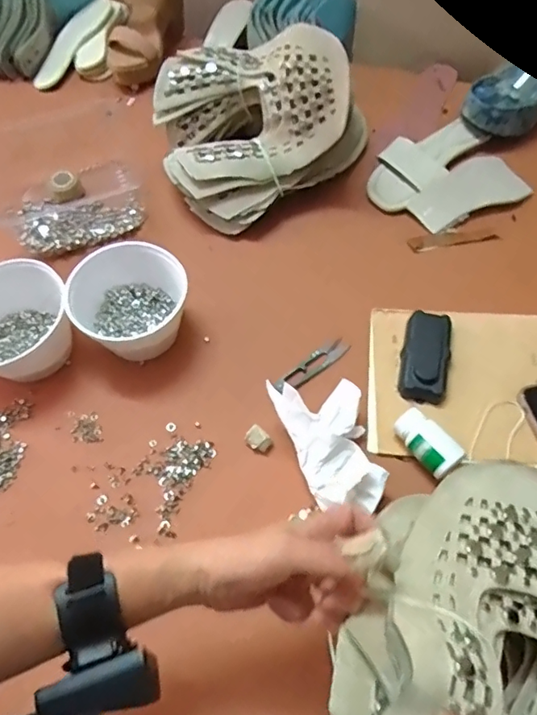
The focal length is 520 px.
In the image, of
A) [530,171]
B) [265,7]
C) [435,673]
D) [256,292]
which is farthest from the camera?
[265,7]

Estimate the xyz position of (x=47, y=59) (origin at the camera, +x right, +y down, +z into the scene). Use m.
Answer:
(-0.369, -0.496, 0.873)

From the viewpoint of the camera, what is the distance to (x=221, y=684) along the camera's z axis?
458mm

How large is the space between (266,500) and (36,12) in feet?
2.87

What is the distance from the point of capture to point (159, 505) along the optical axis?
1.716ft

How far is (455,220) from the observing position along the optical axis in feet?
2.28

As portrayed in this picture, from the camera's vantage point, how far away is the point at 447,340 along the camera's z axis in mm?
590

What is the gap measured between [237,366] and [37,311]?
251 mm

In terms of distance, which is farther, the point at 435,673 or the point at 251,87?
the point at 251,87

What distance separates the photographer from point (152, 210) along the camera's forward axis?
698mm

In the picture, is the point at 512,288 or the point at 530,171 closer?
the point at 512,288

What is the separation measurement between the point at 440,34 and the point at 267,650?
1005mm

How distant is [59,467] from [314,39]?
558 mm

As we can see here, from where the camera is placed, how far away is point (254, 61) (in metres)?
0.68

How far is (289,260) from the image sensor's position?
0.68 meters

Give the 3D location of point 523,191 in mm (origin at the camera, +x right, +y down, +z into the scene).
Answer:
(347, -226, 713)

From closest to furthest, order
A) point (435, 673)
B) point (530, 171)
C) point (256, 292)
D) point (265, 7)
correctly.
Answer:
point (435, 673) < point (256, 292) < point (530, 171) < point (265, 7)

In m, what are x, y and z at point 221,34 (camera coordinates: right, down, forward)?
(-0.077, -0.529, 0.857)

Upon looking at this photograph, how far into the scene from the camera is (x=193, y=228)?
0.69 meters

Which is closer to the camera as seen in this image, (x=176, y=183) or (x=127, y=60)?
(x=176, y=183)

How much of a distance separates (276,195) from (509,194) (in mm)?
316

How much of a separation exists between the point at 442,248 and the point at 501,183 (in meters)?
0.13

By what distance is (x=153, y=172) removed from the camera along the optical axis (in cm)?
70.8
